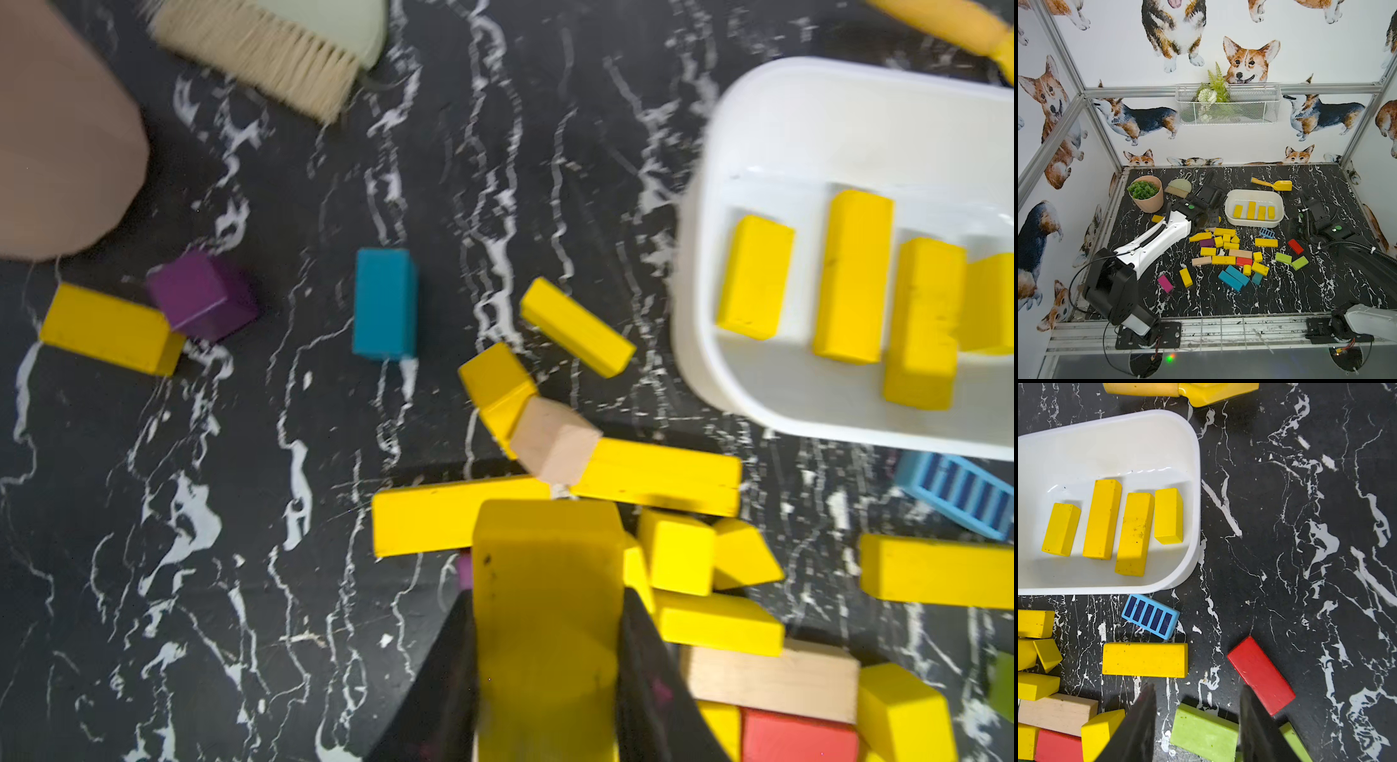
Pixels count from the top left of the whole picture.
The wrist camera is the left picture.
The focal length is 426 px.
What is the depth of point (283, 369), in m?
0.231
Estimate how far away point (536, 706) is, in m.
0.081
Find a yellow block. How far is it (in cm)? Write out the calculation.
Position in the image: (545, 660)
Edges: (475, 623), (620, 623)
Apparent size = 620 - 475 = 145 px
Real size: about 2.7 cm
Depth = focal length * real size / apparent size = 426 * 2.7 / 145 = 7.9 cm
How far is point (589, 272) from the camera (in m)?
0.247
